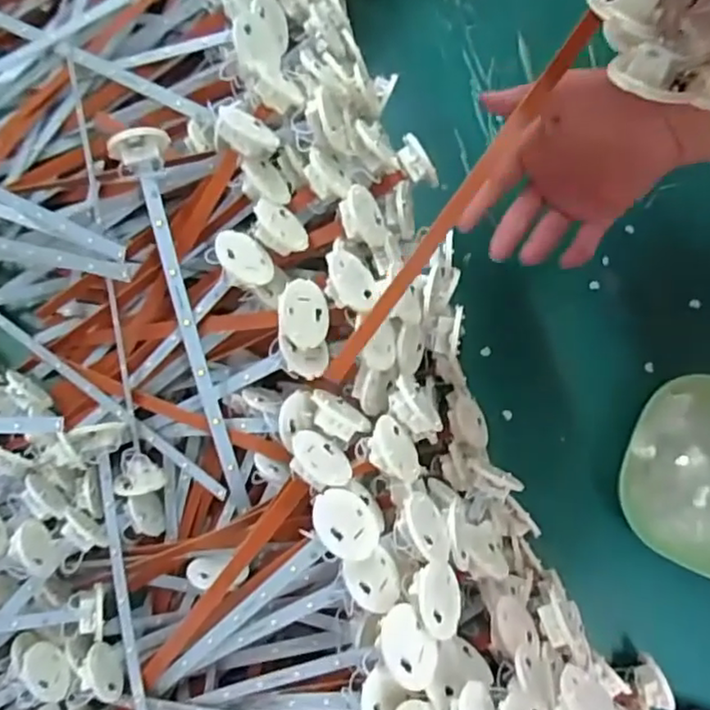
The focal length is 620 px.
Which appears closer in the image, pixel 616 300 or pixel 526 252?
pixel 526 252

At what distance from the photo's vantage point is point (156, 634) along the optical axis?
43.5 cm

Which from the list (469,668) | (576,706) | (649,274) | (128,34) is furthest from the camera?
(649,274)

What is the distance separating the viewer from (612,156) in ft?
1.352

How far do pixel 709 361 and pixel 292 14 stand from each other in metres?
0.427

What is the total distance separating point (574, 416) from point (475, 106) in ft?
0.930

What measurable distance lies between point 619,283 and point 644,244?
0.038m

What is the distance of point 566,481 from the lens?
1.657ft

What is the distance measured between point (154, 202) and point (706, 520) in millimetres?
466

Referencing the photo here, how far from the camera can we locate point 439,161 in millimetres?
544

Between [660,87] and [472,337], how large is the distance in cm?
27.9

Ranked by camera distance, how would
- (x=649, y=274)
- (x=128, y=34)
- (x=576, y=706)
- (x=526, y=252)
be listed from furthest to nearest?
(x=649, y=274)
(x=128, y=34)
(x=526, y=252)
(x=576, y=706)

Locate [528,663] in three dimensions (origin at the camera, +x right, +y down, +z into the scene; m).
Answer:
(0.097, 0.173, 0.351)

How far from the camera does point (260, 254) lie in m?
0.377

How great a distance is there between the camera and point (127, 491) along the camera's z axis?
1.451 feet

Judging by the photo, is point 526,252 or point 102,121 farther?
point 102,121

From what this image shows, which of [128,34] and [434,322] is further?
[128,34]

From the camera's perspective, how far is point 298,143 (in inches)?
15.06

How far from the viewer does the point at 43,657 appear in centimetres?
42.5

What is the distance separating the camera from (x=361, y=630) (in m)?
0.344

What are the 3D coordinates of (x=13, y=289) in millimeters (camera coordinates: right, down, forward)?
(-275, -53, 501)

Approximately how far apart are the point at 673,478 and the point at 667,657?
0.451 feet

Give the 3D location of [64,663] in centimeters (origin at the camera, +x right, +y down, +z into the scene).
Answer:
(-20.5, 21.8, 44.0)
